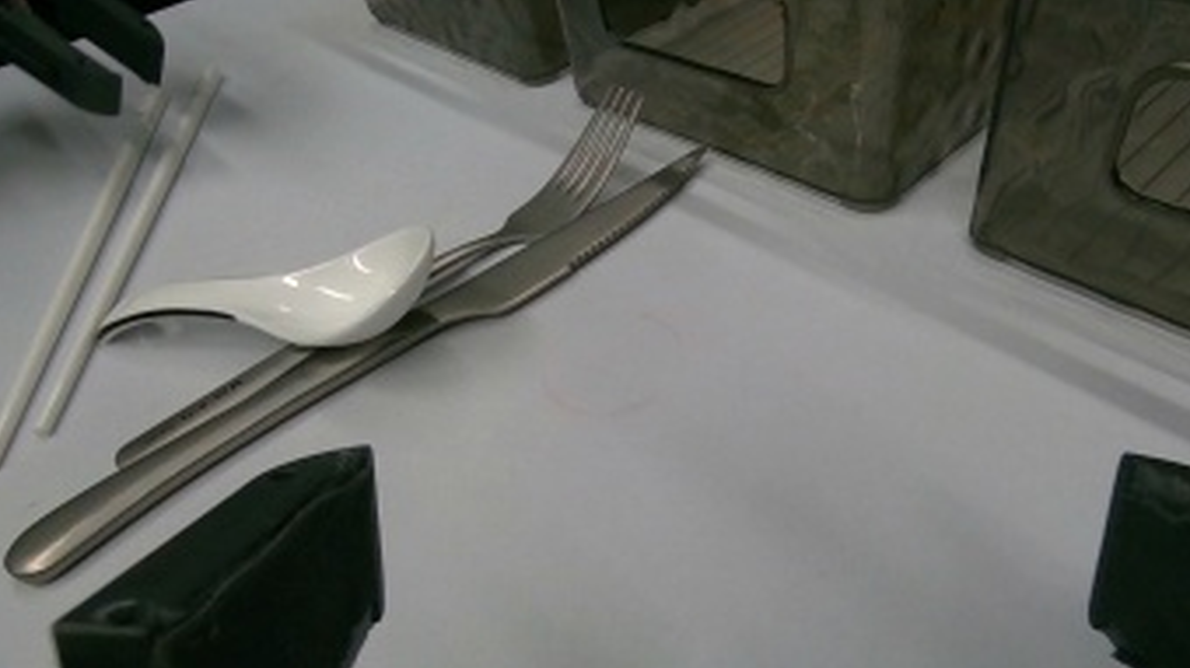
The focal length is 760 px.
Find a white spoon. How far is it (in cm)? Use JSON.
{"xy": [330, 302], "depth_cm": 21.2}
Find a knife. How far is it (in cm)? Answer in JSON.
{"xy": [71, 529], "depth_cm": 19.1}
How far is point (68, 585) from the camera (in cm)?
18.6
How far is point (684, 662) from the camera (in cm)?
15.2
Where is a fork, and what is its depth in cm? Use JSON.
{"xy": [568, 194], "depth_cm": 26.4}
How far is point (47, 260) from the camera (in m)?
0.288
